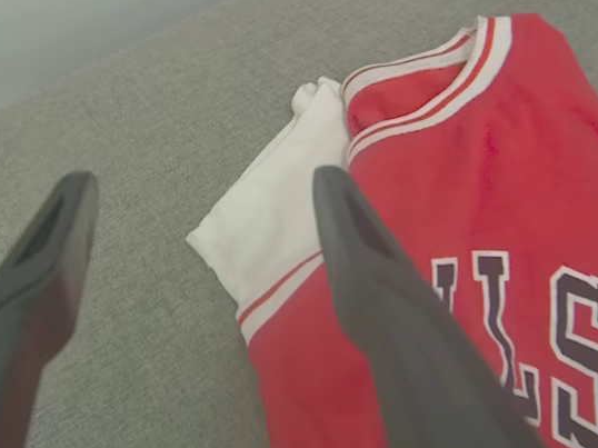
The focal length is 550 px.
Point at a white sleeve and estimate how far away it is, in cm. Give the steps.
Pixel: (257, 235)
Edge pixels: (222, 283), (344, 122)
Span in the image = sqrt((344 - 222)^2 + (283 - 122)^2) = 202 px
Real span ≈ 10.3 cm
Distance from the camera = focal length * real span / span in the image = 550 * 10.3 / 202 = 28.0 cm
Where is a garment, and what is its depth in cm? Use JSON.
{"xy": [488, 157], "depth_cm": 22.6}
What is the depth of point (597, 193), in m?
0.210
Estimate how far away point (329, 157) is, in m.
0.275
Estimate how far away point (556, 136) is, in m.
0.222
